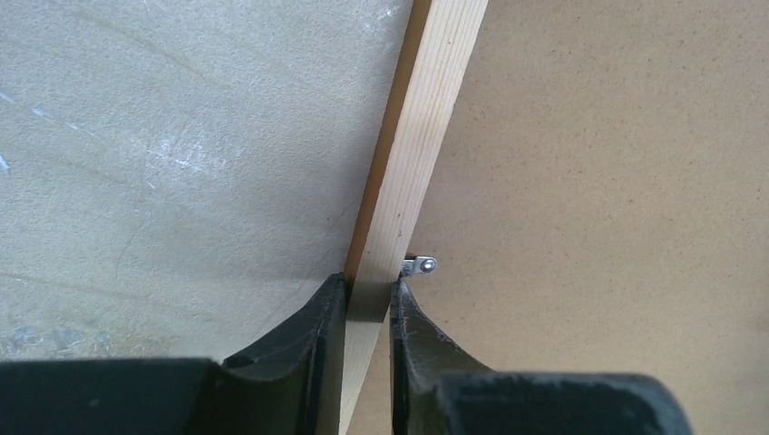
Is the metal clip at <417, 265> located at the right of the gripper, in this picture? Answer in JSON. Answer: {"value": true}
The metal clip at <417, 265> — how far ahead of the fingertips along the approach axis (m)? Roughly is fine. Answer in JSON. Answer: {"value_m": 0.01}
